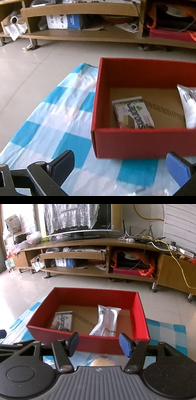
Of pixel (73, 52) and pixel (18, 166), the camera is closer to pixel (18, 166).
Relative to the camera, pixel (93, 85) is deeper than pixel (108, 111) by seven centimetres.
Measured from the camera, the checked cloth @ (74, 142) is twenty-nine centimetres away.
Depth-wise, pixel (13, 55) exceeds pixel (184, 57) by twenty-one centimetres.
